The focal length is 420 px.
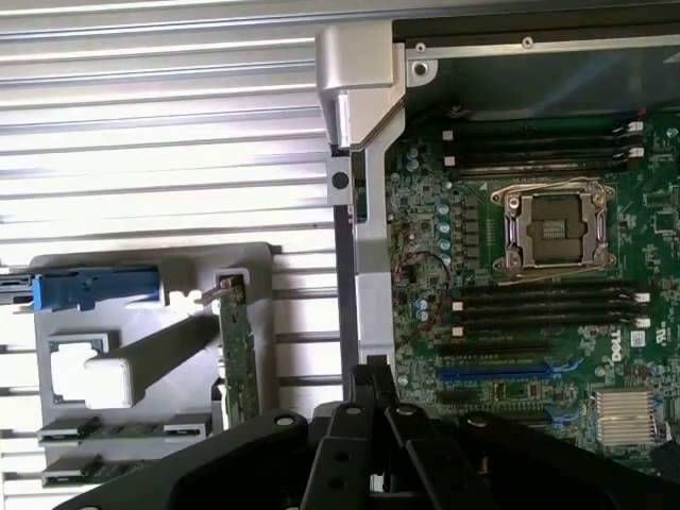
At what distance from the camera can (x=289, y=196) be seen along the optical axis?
370 mm

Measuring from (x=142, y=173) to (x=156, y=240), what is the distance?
6.2 centimetres

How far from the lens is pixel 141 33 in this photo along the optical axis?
367 millimetres

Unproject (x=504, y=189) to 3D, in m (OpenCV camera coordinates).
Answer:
(0.136, -0.058, 0.344)

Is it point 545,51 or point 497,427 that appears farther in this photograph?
point 545,51

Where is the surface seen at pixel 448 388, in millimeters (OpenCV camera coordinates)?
(92, 108, 351)

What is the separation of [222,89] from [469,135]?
216 millimetres

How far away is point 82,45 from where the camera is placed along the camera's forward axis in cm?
37.1

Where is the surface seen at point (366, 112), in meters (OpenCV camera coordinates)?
(0.013, -0.071, 0.202)

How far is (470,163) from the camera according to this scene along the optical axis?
34.1cm

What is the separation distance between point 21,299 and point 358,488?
0.228m

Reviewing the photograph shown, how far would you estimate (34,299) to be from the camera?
20.9cm

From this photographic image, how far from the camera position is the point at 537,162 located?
0.340 m

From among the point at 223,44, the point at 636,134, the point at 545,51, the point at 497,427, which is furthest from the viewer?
the point at 223,44

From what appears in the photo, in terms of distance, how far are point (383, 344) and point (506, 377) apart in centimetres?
19.8

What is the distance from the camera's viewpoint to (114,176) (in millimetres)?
376

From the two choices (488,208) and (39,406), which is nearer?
(488,208)

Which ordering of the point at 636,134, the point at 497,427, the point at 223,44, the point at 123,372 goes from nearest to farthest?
the point at 497,427
the point at 123,372
the point at 636,134
the point at 223,44

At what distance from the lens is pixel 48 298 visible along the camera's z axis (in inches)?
8.32

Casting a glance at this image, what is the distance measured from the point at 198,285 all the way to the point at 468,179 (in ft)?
0.813

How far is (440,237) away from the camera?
1.140ft

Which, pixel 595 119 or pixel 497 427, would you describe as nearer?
pixel 497 427

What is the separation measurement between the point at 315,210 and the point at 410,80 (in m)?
0.183
